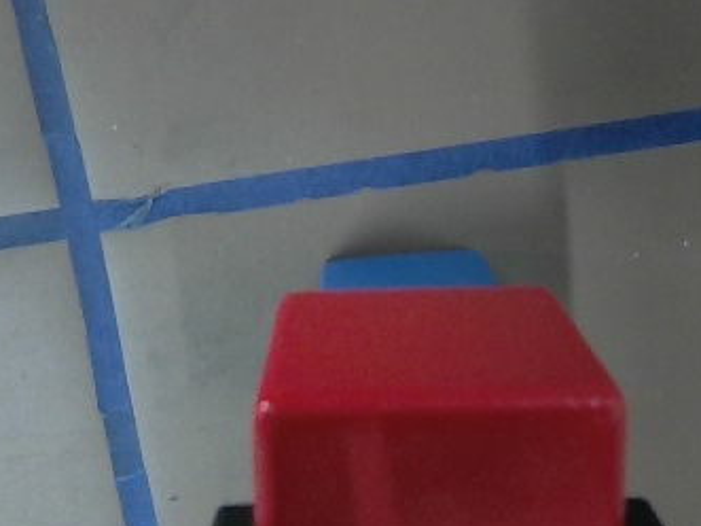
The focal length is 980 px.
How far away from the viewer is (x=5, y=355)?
30.8 centimetres

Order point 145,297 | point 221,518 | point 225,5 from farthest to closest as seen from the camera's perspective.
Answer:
point 145,297, point 225,5, point 221,518

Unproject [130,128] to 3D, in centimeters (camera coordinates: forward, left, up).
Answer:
(28.8, 6.5, 4.0)

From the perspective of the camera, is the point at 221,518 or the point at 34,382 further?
the point at 34,382

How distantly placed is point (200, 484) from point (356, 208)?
0.103 meters

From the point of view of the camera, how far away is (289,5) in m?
0.279

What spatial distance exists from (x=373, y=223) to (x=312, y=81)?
0.153 feet

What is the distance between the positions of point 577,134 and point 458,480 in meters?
0.179

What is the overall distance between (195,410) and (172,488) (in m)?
0.028

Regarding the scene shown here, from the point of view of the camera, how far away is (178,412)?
31.3 cm

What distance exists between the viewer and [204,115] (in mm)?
287

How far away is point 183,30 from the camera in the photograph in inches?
11.05

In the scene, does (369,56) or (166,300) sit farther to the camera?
(166,300)

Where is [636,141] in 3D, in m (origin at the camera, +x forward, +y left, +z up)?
(0.290, -0.086, 0.036)

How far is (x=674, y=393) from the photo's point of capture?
12.30 inches

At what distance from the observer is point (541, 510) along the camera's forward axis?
13.3 cm

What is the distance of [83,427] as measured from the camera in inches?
12.38

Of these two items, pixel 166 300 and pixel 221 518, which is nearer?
pixel 221 518

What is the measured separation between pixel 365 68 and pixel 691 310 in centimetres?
12.6

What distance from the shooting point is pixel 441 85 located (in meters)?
0.285

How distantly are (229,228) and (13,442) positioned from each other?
0.323 feet

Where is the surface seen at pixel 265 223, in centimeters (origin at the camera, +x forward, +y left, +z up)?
(29.7, 2.6, 1.2)

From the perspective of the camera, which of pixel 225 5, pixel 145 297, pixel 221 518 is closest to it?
pixel 221 518
